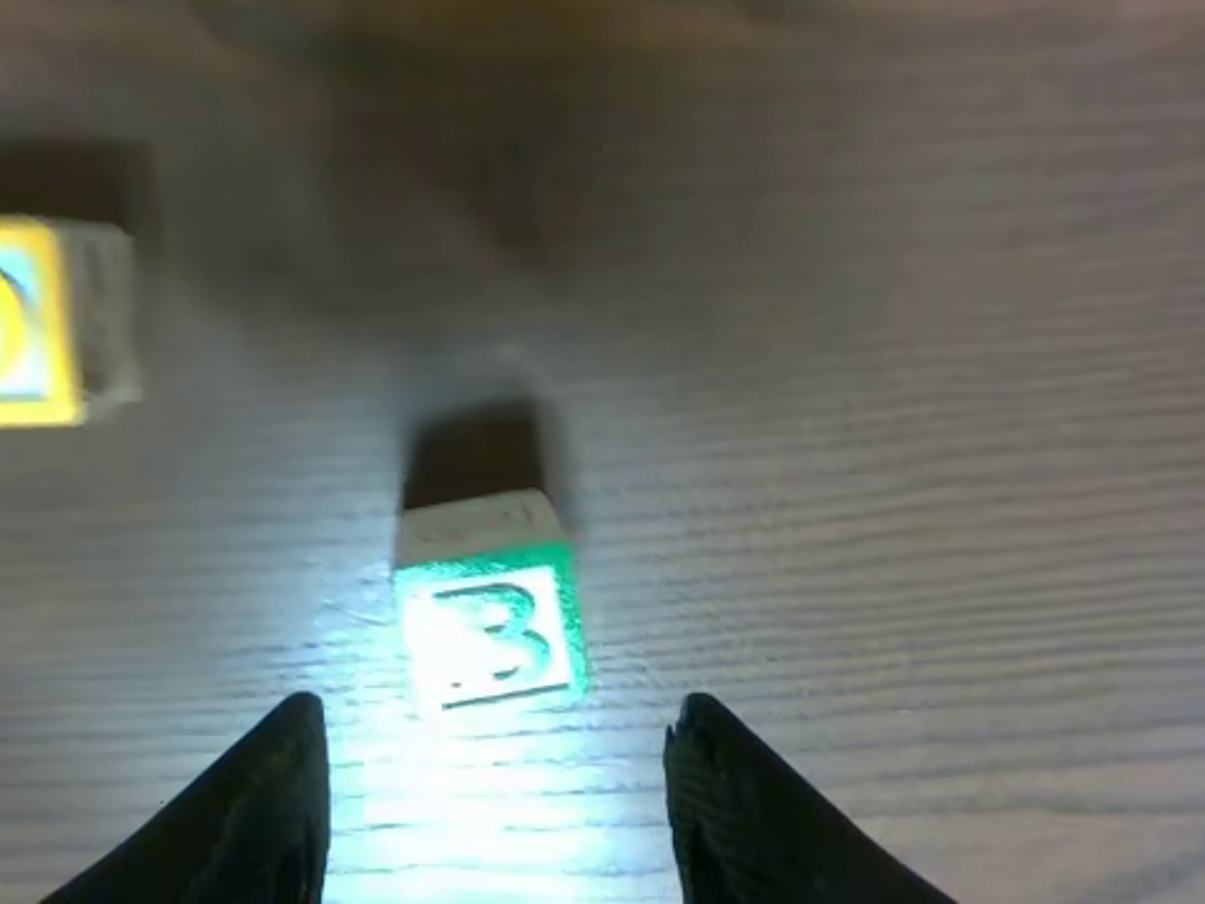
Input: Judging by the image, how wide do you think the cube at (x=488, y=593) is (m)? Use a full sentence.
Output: A gripper closing on the cube at (x=488, y=593) needs an opening of about 0.027 metres.
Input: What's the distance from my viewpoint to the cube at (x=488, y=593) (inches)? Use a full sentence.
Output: The cube at (x=488, y=593) lies at roughly 5.1 inches from the camera.
